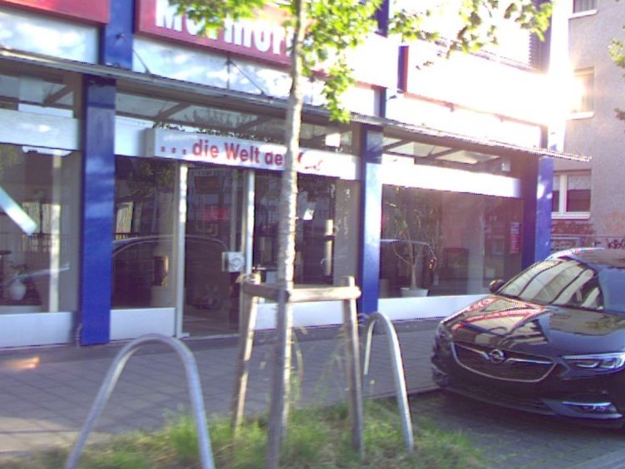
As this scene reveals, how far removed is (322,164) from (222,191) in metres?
3.44

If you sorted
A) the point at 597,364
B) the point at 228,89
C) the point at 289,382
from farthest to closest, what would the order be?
the point at 228,89, the point at 289,382, the point at 597,364

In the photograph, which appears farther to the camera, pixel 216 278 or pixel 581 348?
pixel 216 278

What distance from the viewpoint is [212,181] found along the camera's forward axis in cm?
1512

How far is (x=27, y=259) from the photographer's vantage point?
10.8m

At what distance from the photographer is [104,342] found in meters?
9.40

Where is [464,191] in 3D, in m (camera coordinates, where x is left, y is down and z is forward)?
(-3.05, -0.84, 17.84)

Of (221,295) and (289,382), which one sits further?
(221,295)

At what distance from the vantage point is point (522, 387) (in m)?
7.19

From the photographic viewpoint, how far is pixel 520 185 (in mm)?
16748

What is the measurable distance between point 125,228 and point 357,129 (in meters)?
6.72

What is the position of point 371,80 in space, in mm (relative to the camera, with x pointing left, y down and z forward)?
(-820, -2205, 12629)

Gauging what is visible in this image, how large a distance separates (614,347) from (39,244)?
7029 millimetres

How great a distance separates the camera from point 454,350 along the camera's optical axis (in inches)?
307

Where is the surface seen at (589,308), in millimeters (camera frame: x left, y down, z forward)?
(-2462, 651, 7955)

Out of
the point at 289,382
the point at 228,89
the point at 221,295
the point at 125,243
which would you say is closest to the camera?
the point at 289,382

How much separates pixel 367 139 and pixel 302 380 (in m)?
5.91

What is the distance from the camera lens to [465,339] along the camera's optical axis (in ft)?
25.0

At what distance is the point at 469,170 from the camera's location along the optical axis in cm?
1535

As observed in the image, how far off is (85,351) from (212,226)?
6.52 meters

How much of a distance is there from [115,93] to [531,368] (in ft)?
17.9

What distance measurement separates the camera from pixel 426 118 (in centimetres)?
1379

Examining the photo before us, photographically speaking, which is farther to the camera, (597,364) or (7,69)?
(7,69)
